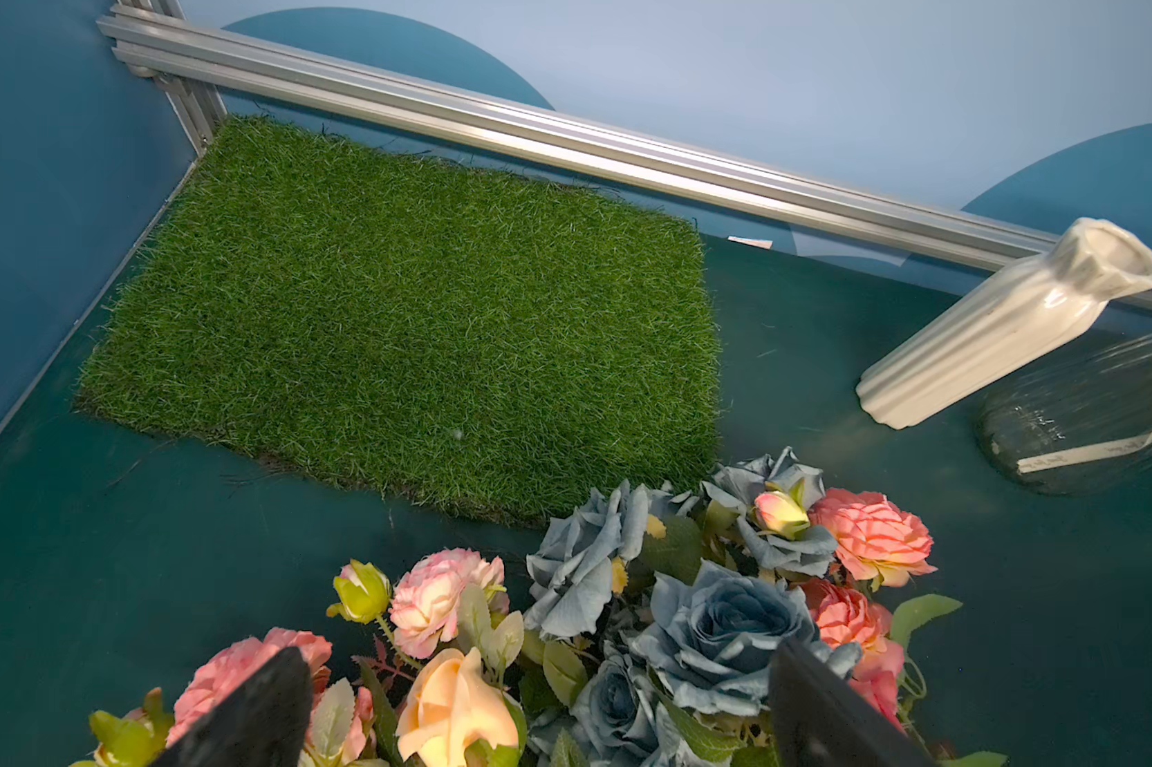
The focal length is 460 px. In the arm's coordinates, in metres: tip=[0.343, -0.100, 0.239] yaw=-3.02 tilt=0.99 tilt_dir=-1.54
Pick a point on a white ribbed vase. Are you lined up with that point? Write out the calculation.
White ribbed vase: pixel (1046, 296)
Where the gripper would land if lowered vertically: (490, 663)
Gap right in the image ≈ 0.328 m
Gap up in the image ≈ 0.186 m
Image right, in the arm's axes = (cos(yaw), sin(yaw)) = (cos(-3.02), sin(-3.02)) = (-0.993, -0.121)
Image up, in the arm's axes = (-sin(yaw), cos(yaw)) = (0.121, -0.993)
Move = gap right × image right + gap up × image up = 0.328 × (-0.993, -0.121) + 0.186 × (0.121, -0.993) = (-0.303, -0.224) m
Target = tip + move = (0.343, -0.100) + (-0.303, -0.224) = (0.040, -0.324) m
Distance to move = √((-0.303)² + (-0.224)²) = 0.377 m
Lined up (within 0.02 m)? 0.377 ≥ 0.02, so no
